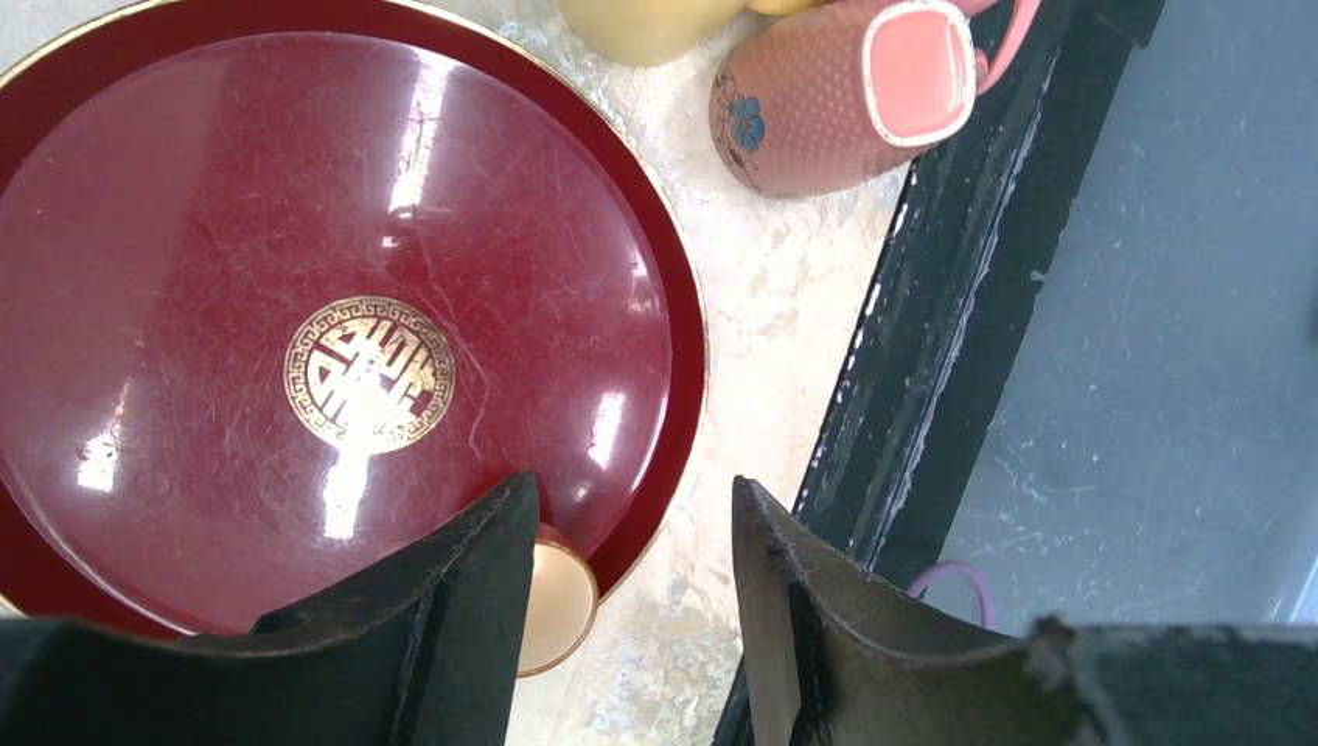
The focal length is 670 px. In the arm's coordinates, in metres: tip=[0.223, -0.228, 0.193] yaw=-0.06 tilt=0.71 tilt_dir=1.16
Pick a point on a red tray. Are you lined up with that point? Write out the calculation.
Red tray: pixel (350, 302)
Where the gripper would land if it went straight down: (538, 362)
Offset right in the image ≈ -0.080 m
Offset up in the image ≈ 0.029 m
Image right, in the arm's axes = (cos(yaw), sin(yaw)) = (cos(-0.06), sin(-0.06)) = (0.998, -0.060)
Image up, in the arm's axes = (-sin(yaw), cos(yaw)) = (0.060, 0.998)
Move = offset right · image right + offset up · image up = -0.080 · (0.998, -0.060) + 0.029 · (0.060, 0.998) = (-0.078, 0.034) m
Target = tip + move = (0.223, -0.228) + (-0.078, 0.034) = (0.145, -0.194) m
Length of the move = √((-0.078)² + 0.034²) = 0.085 m
Lined up (within 0.02 m)? 0.085 ≥ 0.02, so no
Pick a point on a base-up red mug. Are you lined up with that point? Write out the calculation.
Base-up red mug: pixel (849, 89)
Where the gripper would land if it went straight down: (538, 362)
Offset right in the image ≈ 0.104 m
Offset up in the image ≈ 0.111 m
Image right, in the arm's axes = (cos(yaw), sin(yaw)) = (cos(-0.06), sin(-0.06)) = (0.998, -0.060)
Image up, in the arm's axes = (-sin(yaw), cos(yaw)) = (0.060, 0.998)
Move = offset right · image right + offset up · image up = 0.104 · (0.998, -0.060) + 0.111 · (0.060, 0.998) = (0.110, 0.105) m
Target = tip + move = (0.223, -0.228) + (0.110, 0.105) = (0.333, -0.123) m
Length of the move = √(0.110² + 0.105²) = 0.152 m
Lined up (within 0.02 m)? 0.152 ≥ 0.02, so no
